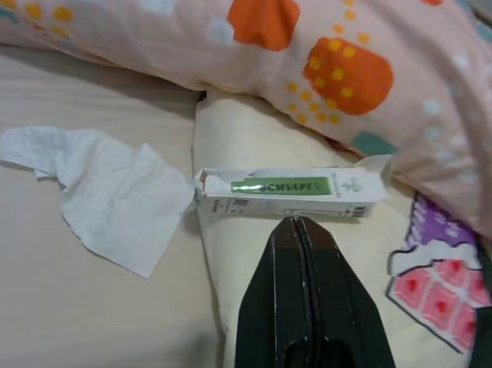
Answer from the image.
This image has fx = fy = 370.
As far as I can tell, the green label is 27.3 cm from the camera.
The actual length of the tissue is close to 16.8 cm.
The span of the tissue from edge to edge is 8.3 cm.
